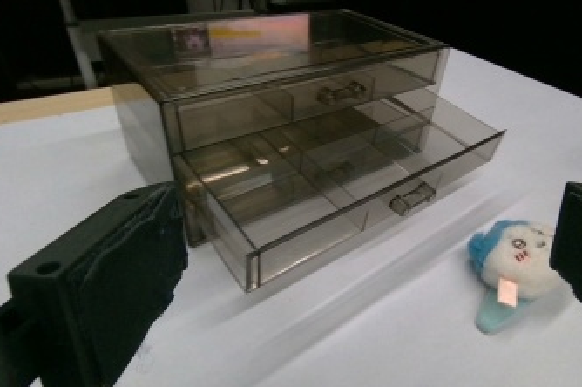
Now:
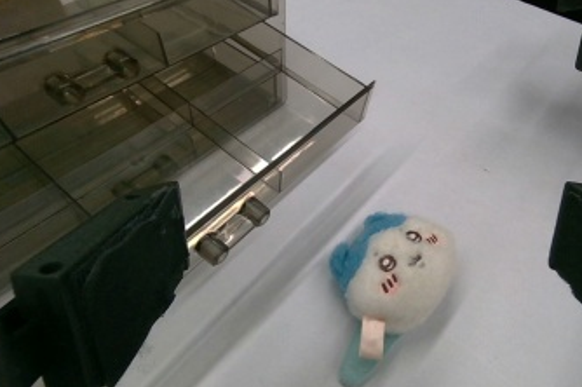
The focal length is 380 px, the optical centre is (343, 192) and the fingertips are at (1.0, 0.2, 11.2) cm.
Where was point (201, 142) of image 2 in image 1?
[370, 159]
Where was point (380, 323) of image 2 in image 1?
[513, 284]
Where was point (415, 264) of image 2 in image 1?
[541, 247]
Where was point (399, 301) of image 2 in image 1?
[529, 268]
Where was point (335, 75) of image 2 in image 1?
[472, 124]
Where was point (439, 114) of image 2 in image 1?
[545, 175]
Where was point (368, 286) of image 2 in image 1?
[504, 256]
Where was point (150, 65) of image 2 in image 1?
[370, 94]
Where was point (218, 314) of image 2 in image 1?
[382, 268]
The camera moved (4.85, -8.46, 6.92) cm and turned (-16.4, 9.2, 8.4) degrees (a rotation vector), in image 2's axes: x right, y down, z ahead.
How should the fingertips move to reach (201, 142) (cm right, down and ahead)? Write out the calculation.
Match in image 1: (370, 159)
Lens distortion: small
Corrected for the turn = (370, 159) rotated by (16.4, -9.2, -8.4) degrees = (294, 44)
Disparity in y = 44 − 142 = -98 px
Pixels from centre = 44 − 192 = -148 px
Depth = (focal length × move down − pixels from centre × move ahead) ÷ disparity = (380 × (-8.46) − (-148) × 6.92) ÷ (-98) = (-3214.8 − (-1024.16)) ÷ (-98) = -2190.64 ÷ (-98) = 22.4 cm
Right of the camera = (x − centre x) × depth ÷ focal length = (201 − 343) × 22.4 ÷ 380 = -8.4 cm
Down from the camera = (y − centre y) × depth ÷ focal length = (142 − 192) × 22.4 ÷ 380 = -2.9 cm
From the fingertips = (right, down, depth) − fingertips = (-8.4, -2.9, 22.4) − (1.0, 0.2, 11.2) = (-9.4, -3.1, 11.2) cm
Between the fingers? no
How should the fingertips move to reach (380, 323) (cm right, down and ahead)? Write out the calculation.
Match in image 1: (513, 284)
Lens distortion: small
Corrected for the turn = (513, 284) rotated by (16.4, -9.2, -8.4) degrees = (445, 152)
Disparity in y = 152 − 323 = -171 px
Pixels from centre = 152 − 192 = -40 px
Depth = (focal length × move down − pixels from centre × move ahead) ÷ disparity = (380 × (-8.46) − (-40) × 6.92) ÷ (-171) = (-3214.8 − (-276.8)) ÷ (-171) = -2938 ÷ (-171) = 17.2 cm
Right of the camera = (x − centre x) × depth ÷ focal length = (380 − 343) × 17.2 ÷ 380 = 1.7 cm
Down from the camera = (y − centre y) × depth ÷ focal length = (323 − 192) × 17.2 ÷ 380 = 5.9 cm
From the fingertips = (right, down, depth) − fingertips = (1.7, 5.9, 17.2) − (1.0, 0.2, 11.2) = (0.7, 5.7, 6.0) cm
Between the fingers? no
